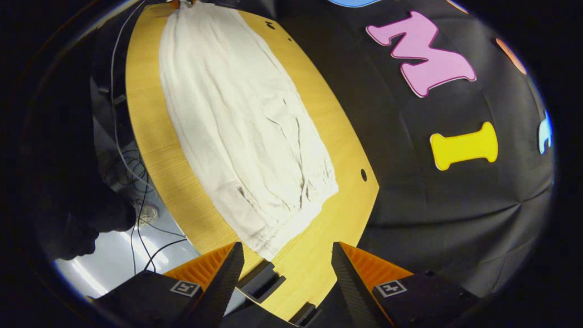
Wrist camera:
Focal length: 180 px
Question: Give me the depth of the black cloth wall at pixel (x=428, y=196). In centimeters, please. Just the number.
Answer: 64.4

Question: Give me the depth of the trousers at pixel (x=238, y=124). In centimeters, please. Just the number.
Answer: 30.5

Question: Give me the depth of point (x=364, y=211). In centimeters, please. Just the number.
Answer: 60.7

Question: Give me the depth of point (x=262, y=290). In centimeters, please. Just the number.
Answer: 23.2

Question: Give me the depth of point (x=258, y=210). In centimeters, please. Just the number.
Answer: 28.6

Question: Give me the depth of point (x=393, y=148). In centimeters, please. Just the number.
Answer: 70.2

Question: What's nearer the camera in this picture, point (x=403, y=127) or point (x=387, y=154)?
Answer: point (x=403, y=127)

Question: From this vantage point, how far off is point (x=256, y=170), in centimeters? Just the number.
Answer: 30.6

